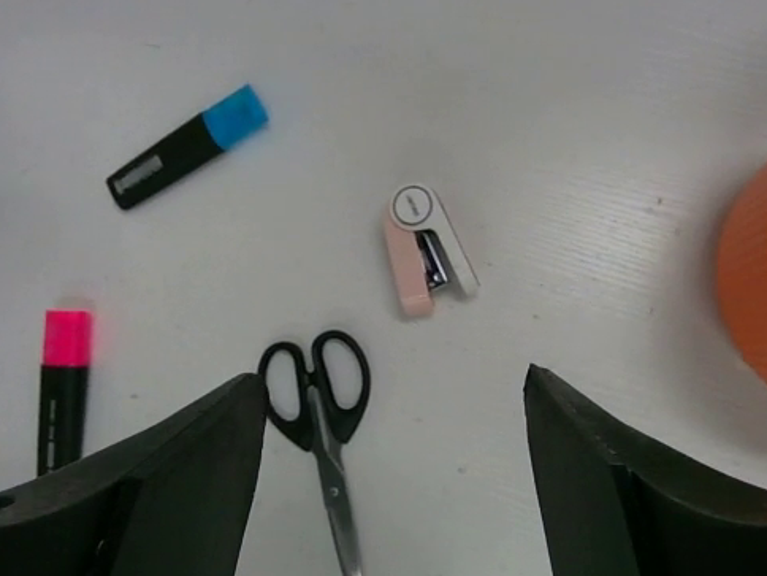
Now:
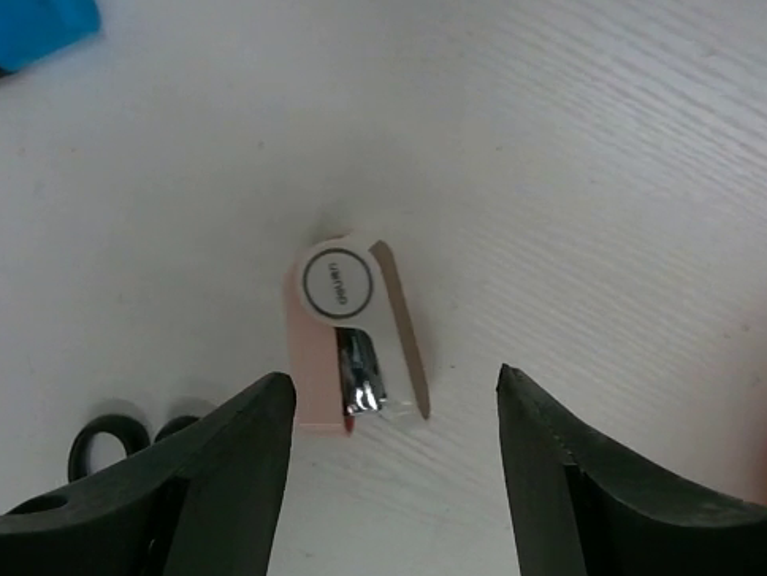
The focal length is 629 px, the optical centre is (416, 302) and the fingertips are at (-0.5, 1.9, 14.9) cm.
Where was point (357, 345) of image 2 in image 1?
[429, 239]
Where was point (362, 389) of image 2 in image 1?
[436, 271]
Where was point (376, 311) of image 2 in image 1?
[436, 218]
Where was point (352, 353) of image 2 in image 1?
[427, 246]
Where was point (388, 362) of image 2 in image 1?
[450, 249]
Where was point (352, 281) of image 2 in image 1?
[420, 202]
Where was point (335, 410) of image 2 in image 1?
[422, 286]
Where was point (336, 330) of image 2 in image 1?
[415, 233]
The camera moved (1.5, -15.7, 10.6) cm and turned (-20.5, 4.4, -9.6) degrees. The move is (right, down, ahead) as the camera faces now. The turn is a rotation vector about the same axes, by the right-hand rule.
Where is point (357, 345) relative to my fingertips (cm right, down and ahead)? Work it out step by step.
In image 1: (429, 239)
Lens distortion: small
Corrected for the turn = (429, 239) rotated by (20.5, -4.4, 9.6) degrees = (411, -8)
Disparity in y = -8 - 345 = -353 px
Pixels from centre = -8 - 302 = -310 px
Depth = (focal length * move down - pixels from centre * move ahead) / disparity = (629 * (-15.7) - (-310) * 10.6) / (-353) = (-9875.3 - (-3286)) / (-353) = -6589.3 / (-353) = 18.7 cm
Right of the camera = (x - centre x) * depth / focal length = (357 - 416) * 18.7 / 629 = -1.8 cm
Down from the camera = (y - centre y) * depth / focal length = (345 - 302) * 18.7 / 629 = 1.3 cm
Offset = (right, down, depth) - fingertips = (-1.8, 1.3, 18.7) - (-0.5, 1.9, 14.9) = (-1.3, -0.6, 3.8) cm
If I closed now, would that point be between the fingertips? no
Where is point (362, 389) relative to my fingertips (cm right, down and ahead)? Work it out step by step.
In image 1: (436, 271)
Lens distortion: small
Corrected for the turn = (436, 271) rotated by (20.5, -4.4, 9.6) degrees = (412, 32)
Disparity in y = 32 - 389 = -357 px
Pixels from centre = 32 - 302 = -270 px
Depth = (focal length * move down - pixels from centre * move ahead) / disparity = (629 * (-15.7) - (-270) * 10.6) / (-357) = (-9875.3 - (-2862)) / (-357) = -7013.3 / (-357) = 19.6 cm
Right of the camera = (x - centre x) * depth / focal length = (362 - 416) * 19.6 / 629 = -1.7 cm
Down from the camera = (y - centre y) * depth / focal length = (389 - 302) * 19.6 / 629 = 2.7 cm
Offset = (right, down, depth) - fingertips = (-1.7, 2.7, 19.6) - (-0.5, 1.9, 14.9) = (-1.2, 0.8, 4.7) cm
If I closed now, would that point be between the fingertips? no
